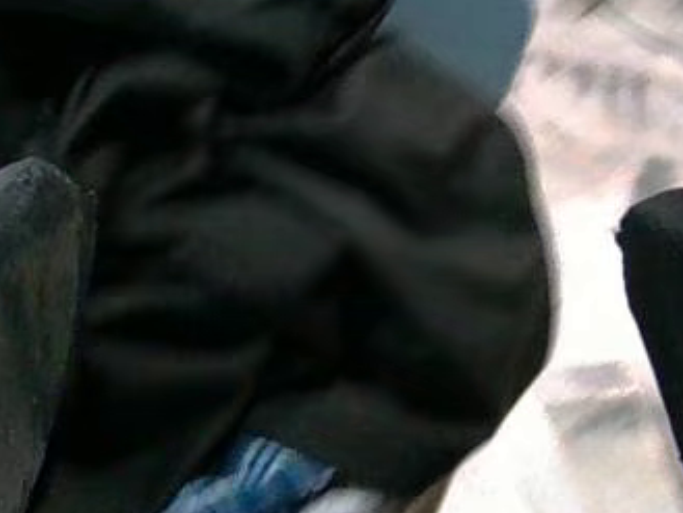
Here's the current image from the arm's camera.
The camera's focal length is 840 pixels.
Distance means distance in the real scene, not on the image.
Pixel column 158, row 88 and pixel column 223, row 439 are 13.5 cm apart.
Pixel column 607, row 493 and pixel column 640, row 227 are 93.4 cm apart.
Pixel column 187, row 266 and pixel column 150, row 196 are 3.4 cm apart.
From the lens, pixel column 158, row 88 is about 32.0 cm away.
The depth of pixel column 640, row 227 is 10.3 cm.
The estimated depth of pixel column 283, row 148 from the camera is 32.3 cm.
